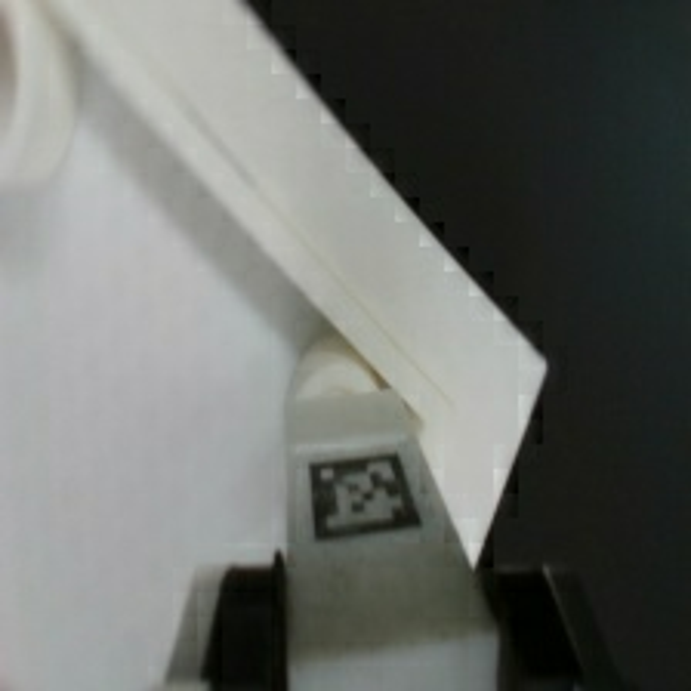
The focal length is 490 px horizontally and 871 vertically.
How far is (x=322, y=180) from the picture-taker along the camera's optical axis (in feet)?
0.434

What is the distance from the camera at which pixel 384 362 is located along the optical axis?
13.8cm

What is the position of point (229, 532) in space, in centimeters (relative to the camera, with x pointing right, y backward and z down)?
(-4.2, -16.9, 3.7)

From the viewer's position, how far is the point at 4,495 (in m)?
0.163

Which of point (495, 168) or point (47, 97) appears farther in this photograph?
point (495, 168)

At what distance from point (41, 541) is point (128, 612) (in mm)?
31

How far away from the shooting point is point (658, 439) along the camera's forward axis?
0.177m

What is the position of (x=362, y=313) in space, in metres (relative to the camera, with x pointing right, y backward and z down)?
(0.003, -0.137, -0.004)

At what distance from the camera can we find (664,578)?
0.183m

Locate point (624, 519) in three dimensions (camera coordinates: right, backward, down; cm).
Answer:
(10.0, -17.9, 3.7)

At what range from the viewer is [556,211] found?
0.547 ft

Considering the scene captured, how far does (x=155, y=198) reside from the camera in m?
0.157

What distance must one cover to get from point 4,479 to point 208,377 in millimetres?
70

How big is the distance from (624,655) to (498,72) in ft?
0.430

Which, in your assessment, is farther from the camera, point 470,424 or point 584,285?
point 584,285

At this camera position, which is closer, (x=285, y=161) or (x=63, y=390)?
(x=285, y=161)

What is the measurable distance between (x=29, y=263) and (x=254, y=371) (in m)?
0.073

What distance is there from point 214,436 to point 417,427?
0.070 m

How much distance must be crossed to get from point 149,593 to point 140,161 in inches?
3.24

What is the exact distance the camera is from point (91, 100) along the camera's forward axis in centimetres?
15.2

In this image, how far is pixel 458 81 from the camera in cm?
16.0
